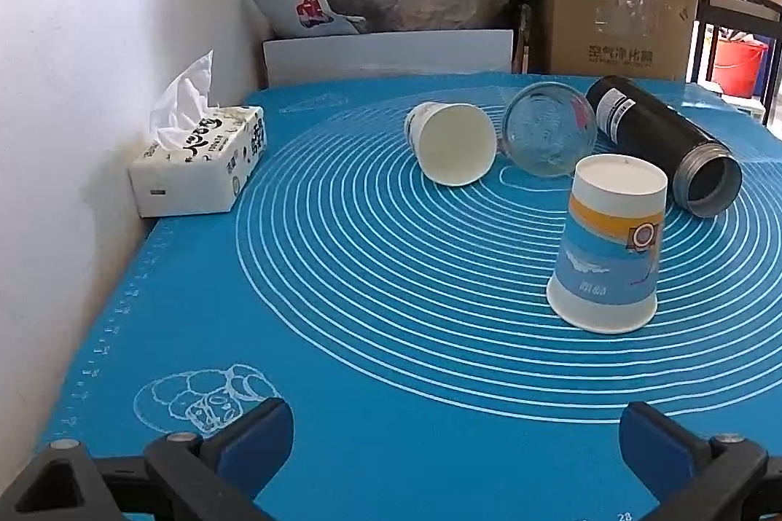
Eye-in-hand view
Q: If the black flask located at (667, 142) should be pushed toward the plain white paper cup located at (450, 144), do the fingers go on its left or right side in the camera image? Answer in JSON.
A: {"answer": "right"}
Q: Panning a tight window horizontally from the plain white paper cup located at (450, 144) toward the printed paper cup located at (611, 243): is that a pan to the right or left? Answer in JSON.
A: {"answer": "right"}
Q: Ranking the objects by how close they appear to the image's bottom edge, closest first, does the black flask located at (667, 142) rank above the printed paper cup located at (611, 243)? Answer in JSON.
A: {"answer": "no"}
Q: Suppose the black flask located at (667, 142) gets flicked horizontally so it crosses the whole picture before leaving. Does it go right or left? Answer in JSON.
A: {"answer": "left"}
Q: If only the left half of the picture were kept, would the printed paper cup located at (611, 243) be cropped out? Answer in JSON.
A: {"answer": "yes"}
